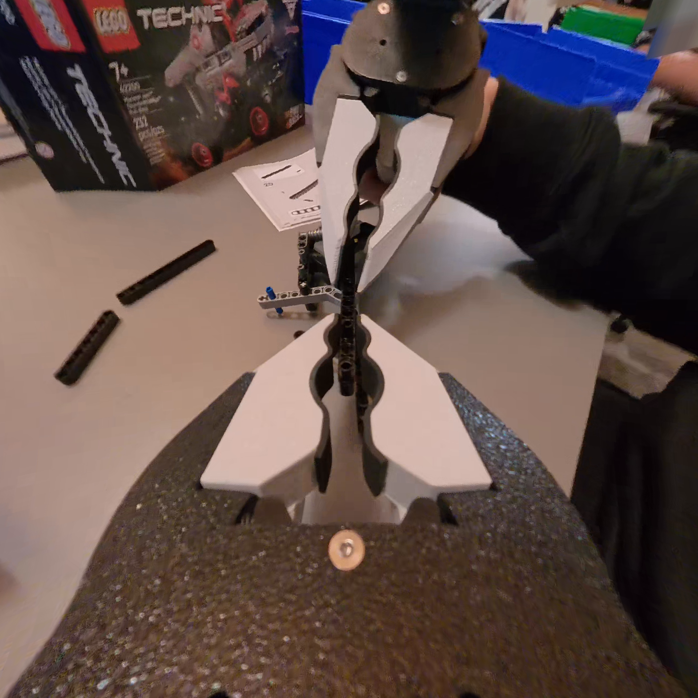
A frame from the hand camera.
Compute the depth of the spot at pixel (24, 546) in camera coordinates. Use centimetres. It's roughly 13.0 cm from the lens.
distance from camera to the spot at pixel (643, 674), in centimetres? Roughly 4.1 cm.
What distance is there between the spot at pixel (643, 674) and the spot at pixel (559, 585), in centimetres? I'd say 1.2 cm.
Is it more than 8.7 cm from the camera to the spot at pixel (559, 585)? Nope.
